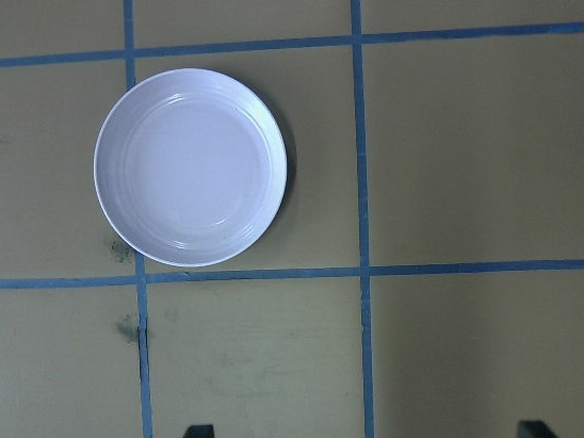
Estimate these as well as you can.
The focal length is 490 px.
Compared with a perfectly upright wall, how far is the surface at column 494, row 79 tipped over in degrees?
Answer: 90°
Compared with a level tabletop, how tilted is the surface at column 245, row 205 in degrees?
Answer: 9°
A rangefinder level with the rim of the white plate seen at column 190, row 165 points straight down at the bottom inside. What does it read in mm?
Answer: 22 millimetres
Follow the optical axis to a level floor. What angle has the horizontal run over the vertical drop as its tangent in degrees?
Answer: 8°
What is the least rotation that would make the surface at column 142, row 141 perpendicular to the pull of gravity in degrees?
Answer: 12°
